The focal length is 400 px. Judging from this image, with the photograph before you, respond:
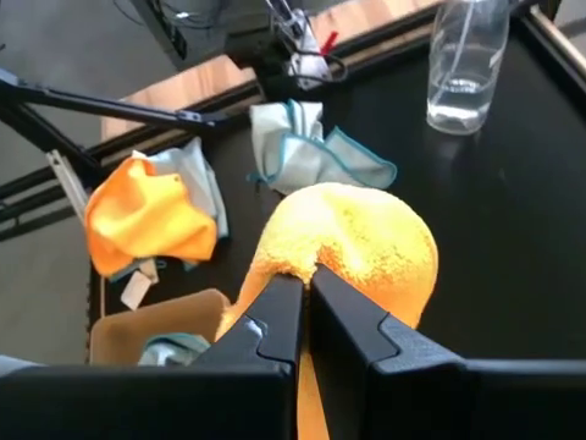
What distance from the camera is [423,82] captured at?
613 millimetres

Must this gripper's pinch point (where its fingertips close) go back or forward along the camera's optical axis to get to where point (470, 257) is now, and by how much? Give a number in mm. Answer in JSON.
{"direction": "forward", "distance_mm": 375}

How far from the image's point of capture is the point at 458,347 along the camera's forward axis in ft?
1.465

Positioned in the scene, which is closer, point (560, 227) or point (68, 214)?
point (560, 227)

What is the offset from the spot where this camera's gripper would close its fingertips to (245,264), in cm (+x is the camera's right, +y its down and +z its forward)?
(-7.2, 4.4, 45.0)

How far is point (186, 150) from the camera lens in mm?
647

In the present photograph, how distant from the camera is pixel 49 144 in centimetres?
60.2

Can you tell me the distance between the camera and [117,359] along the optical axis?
506 millimetres

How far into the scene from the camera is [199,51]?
179.6cm

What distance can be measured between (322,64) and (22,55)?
3005mm

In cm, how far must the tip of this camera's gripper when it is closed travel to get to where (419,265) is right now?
4.0

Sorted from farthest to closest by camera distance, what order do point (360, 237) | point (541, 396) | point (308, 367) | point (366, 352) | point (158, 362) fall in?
point (158, 362) → point (360, 237) → point (308, 367) → point (366, 352) → point (541, 396)

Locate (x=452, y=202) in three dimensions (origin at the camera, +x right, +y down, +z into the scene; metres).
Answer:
(0.204, -0.023, 0.520)

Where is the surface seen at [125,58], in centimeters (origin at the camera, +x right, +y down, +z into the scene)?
(-102.0, -98.2, 235.1)

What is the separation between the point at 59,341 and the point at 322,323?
1.883 meters

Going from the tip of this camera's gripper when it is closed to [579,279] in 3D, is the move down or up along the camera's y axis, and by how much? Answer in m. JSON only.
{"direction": "down", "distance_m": 0.046}

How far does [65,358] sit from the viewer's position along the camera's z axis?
156.5cm

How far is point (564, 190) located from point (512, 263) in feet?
0.377

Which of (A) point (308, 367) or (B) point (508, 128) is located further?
(B) point (508, 128)

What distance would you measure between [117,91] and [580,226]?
2334 mm

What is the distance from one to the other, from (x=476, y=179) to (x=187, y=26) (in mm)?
1674

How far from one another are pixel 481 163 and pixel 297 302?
52.3 centimetres

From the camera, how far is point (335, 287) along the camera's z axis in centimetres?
8.9

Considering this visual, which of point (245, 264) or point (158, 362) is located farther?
point (245, 264)

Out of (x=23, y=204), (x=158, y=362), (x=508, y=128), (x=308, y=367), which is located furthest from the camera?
(x=23, y=204)

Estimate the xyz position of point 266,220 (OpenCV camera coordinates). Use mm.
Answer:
(-39, 1, 581)

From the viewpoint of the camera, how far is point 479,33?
0.434 meters
